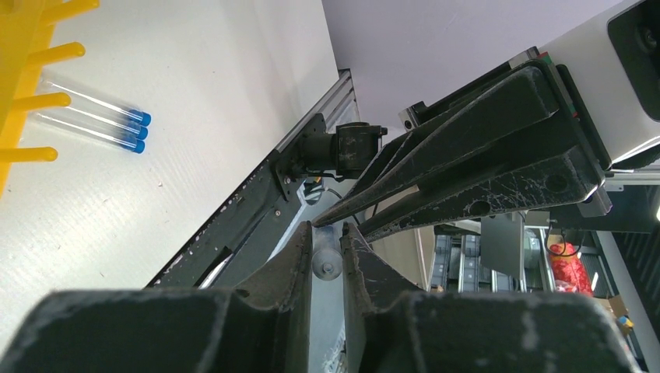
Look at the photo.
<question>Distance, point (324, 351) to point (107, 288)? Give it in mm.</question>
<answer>The actual distance between point (324, 351) and point (107, 288) is close to 500 mm.</answer>
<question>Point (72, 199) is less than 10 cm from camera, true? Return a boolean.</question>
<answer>false</answer>
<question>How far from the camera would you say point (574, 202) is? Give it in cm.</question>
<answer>Point (574, 202) is at a depth of 13.6 cm.</answer>
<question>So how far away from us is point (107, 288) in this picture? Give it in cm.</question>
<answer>From the lens, point (107, 288) is about 28.6 cm away.</answer>
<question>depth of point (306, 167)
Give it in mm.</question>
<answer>Seen from the camera, point (306, 167) lies at a depth of 569 mm.</answer>
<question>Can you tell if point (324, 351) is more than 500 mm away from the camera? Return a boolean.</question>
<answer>true</answer>
